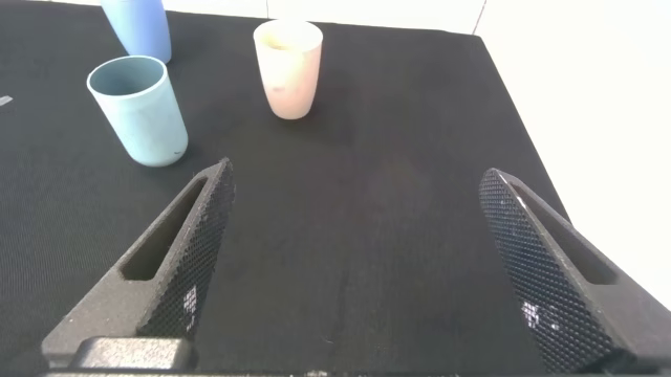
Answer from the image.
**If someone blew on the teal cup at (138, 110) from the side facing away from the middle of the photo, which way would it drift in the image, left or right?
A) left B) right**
B

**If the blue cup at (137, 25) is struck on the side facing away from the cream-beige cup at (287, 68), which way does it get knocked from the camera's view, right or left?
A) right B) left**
A

